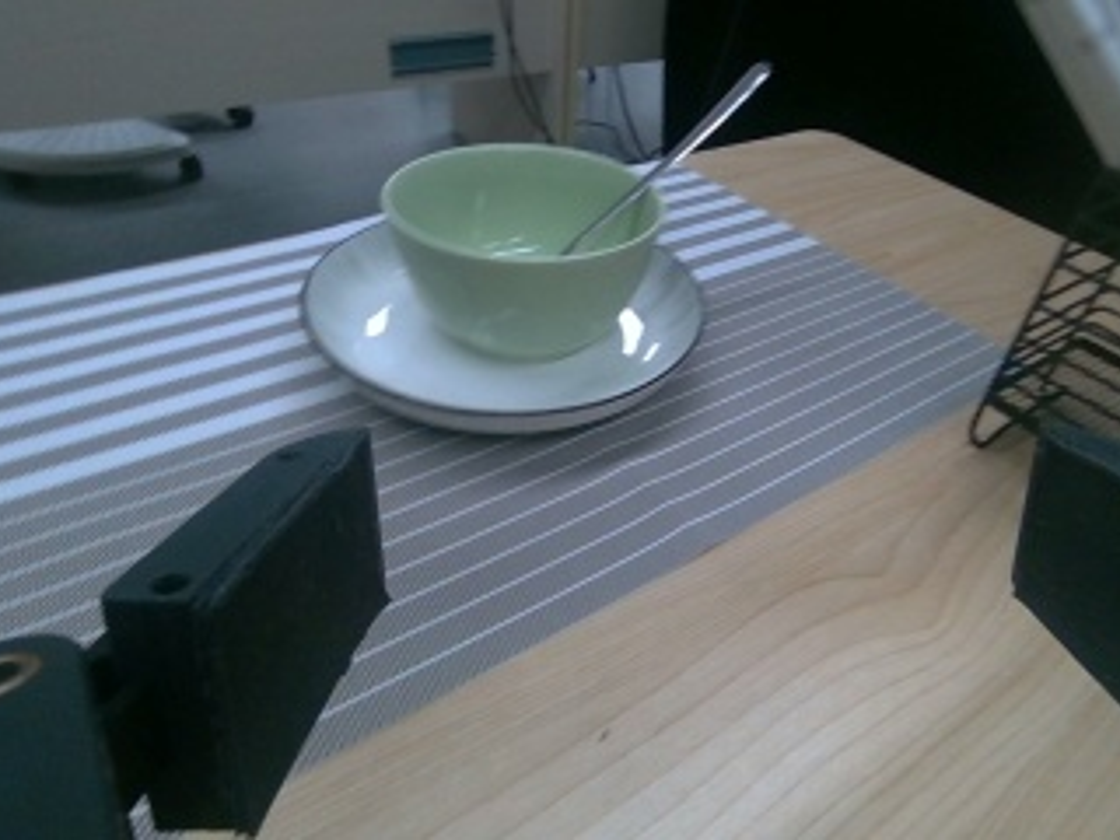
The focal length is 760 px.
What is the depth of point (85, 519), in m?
0.266
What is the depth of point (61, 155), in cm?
155.4
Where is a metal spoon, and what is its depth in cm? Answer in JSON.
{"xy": [757, 75], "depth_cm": 34.1}
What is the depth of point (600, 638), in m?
0.247
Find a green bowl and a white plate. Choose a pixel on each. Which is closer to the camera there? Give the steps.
Green bowl: at (488, 204), depth ≈ 37.4 cm
White plate: at (561, 386), depth ≈ 33.4 cm
Compare the depths: 33.4 < 37.4
Answer: white plate
